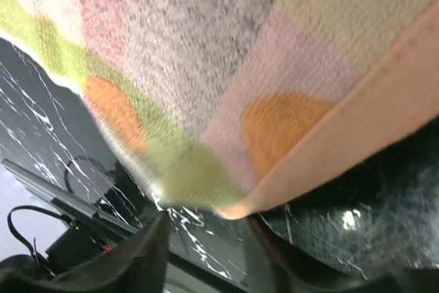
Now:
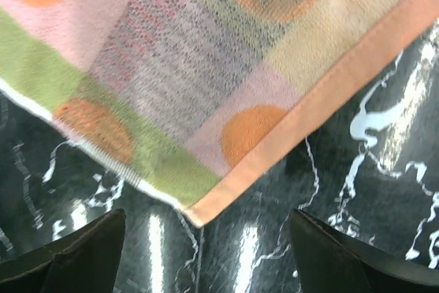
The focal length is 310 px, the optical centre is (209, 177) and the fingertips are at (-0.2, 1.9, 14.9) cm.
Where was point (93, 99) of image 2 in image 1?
[104, 77]
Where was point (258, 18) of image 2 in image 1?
out of view
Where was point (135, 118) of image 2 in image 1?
[143, 101]
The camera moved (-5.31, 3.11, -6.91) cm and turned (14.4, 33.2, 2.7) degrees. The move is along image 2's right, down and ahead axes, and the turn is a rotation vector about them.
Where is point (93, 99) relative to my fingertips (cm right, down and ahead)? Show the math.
Match in image 1: (104, 77)
Lens distortion: small
With the camera's turn undone = (104, 77) rotated by (-14.4, -33.2, -2.7) degrees = (-174, 144)
Shift in x = -174 - 93 = -267 px
Pixels from centre = -174 - 209 = -383 px
Depth = (focal length * move right - pixels from centre * move ahead) / shift = (310 * (-5.31) - (-383) * (-6.91)) / (-267) = (-1646.1 - 2646.53) / (-267) = -4292.63 / (-267) = 16.1 cm
Right of the camera = (x - centre x) * depth / focal length = (93 - 209) * 16.1 / 310 = -6.0 cm
Down from the camera = (y - centre y) * depth / focal length = (99 - 177) * 16.1 / 310 = -4.1 cm
From the fingertips = (right, down, depth) - fingertips = (-6.0, -4.1, 16.1) - (-0.2, 1.9, 14.9) = (-5.8, -6.0, 1.2) cm
Between the fingers? no
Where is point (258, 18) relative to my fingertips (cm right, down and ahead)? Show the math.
Match in image 1: out of view, so can't triangulate
Depth ≈ 13.1 cm
Right of the camera = (x - centre x) * depth / focal length = (258 - 209) * 13.1 / 310 = 2.1 cm
Down from the camera = (y - centre y) * depth / focal length = (18 - 177) * 13.1 / 310 = -6.7 cm
From the fingertips = (right, down, depth) - fingertips = (2.1, -6.7, 13.1) - (-0.2, 1.9, 14.9) = (2.3, -8.6, -1.8) cm
Between the fingers? no
